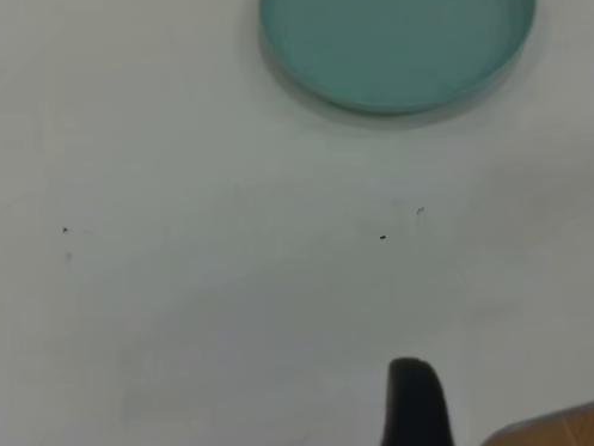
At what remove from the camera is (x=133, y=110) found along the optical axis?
1.752 ft

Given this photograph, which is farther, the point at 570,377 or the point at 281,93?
the point at 281,93

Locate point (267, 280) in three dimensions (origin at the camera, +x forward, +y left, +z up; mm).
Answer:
(461, 19, -36)

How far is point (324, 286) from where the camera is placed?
0.456 meters

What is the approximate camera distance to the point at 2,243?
489 mm

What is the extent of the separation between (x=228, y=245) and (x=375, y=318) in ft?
0.351

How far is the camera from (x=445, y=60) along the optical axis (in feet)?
1.723

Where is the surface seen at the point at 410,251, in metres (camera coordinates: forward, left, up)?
(0.462, -0.072, -0.018)

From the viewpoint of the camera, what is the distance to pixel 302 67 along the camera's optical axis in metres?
0.529

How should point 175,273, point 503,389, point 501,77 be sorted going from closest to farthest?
point 503,389
point 175,273
point 501,77

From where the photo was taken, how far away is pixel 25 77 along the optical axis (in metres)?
0.557

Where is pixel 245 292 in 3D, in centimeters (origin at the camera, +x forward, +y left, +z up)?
(45.8, 3.2, -4.4)

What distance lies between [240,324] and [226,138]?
141 mm

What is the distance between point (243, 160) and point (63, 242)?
0.131m

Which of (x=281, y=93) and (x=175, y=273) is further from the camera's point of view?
(x=281, y=93)

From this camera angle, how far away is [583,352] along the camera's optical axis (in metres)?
0.423

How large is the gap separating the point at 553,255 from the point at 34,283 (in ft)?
1.078

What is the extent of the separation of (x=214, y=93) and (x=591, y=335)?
0.301m

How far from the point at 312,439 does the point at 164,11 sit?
1.148 feet

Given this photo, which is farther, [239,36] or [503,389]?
[239,36]

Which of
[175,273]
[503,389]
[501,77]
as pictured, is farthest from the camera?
[501,77]

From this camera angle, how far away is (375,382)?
1.391 ft

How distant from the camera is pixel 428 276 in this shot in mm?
453
